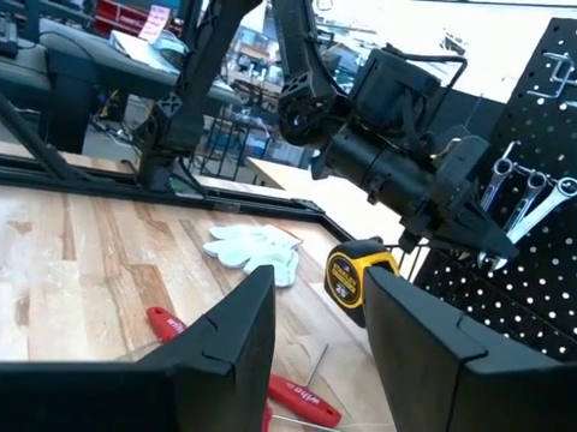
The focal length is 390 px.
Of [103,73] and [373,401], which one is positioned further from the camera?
[103,73]

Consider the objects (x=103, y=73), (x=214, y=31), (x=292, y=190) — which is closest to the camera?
(x=214, y=31)

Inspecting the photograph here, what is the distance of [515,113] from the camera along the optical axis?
1.499 ft

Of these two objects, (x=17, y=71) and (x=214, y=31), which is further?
(x=17, y=71)

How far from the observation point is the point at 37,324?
1.091 ft

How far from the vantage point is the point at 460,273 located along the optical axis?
502 mm

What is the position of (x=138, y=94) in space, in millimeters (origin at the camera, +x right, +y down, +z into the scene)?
(-355, -289, 917)

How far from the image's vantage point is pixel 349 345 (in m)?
0.468

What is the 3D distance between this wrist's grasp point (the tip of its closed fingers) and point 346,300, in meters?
0.327

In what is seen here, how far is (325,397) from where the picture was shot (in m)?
0.375

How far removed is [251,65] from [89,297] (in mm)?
2616

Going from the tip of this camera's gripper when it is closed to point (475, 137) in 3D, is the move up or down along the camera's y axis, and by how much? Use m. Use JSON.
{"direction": "up", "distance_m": 0.084}

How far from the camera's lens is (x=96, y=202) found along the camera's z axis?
22.63 inches

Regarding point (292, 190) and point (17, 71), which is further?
point (292, 190)

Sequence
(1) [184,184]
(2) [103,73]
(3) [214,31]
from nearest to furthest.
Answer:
(3) [214,31] < (1) [184,184] < (2) [103,73]

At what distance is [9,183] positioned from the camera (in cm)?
52.7

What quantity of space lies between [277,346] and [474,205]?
24.7 cm

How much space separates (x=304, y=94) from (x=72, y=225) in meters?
0.337

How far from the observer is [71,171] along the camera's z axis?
1.865 feet

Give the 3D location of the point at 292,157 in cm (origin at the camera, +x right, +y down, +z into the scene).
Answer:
(3.4, -48.9, 327.5)

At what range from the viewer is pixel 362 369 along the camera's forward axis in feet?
1.431

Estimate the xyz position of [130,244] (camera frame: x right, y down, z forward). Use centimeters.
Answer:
(-20.6, 3.7, 50.4)

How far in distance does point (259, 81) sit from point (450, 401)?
9.407 ft

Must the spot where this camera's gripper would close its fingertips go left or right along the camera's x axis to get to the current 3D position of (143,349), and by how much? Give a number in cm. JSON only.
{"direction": "left", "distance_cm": 14.1}

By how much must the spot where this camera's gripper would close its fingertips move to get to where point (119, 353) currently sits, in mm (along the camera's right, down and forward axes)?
(-157, 101, 228)

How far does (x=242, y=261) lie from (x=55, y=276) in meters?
0.234

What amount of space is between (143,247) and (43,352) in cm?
20.9
